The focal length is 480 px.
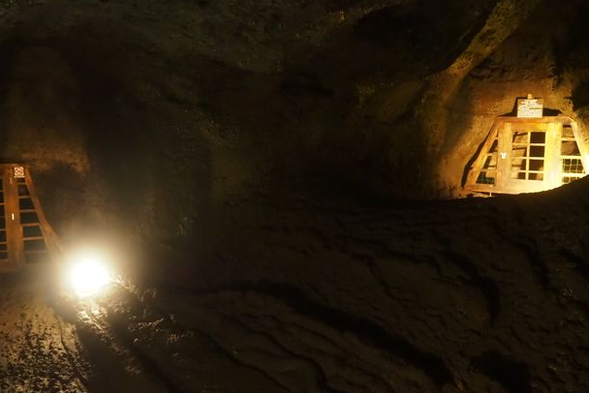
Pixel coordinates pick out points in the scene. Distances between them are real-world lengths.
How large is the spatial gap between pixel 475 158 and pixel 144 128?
5.05 metres

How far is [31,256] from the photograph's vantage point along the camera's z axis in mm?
7888

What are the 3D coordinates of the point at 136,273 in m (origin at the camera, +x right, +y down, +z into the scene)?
(-2.10, 1.02, 6.19)

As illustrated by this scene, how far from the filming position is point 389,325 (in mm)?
3538

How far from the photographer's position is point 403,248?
3890mm

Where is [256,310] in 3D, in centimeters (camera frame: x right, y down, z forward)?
(-35, 103, 431)

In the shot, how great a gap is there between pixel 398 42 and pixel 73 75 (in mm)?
4549

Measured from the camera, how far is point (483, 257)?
3.53 metres

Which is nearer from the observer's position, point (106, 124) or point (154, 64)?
point (154, 64)

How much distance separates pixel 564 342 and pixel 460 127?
4.69 meters

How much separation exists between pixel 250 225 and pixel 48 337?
248 cm

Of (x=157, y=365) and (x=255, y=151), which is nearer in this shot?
(x=157, y=365)

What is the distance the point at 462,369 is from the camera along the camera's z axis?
120 inches

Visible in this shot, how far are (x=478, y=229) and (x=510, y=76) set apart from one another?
3.94 meters

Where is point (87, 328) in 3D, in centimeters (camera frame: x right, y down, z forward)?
(-229, 147, 516)

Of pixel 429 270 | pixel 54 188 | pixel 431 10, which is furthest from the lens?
pixel 54 188

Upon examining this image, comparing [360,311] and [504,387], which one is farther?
[360,311]

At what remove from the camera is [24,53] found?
6.03m

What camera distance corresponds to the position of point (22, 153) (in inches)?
295

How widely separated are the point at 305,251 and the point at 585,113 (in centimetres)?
414

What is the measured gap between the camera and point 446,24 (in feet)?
14.8

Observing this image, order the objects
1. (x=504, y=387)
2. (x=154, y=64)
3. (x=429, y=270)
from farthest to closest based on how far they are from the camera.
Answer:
1. (x=154, y=64)
2. (x=429, y=270)
3. (x=504, y=387)

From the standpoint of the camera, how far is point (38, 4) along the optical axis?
3.73 metres
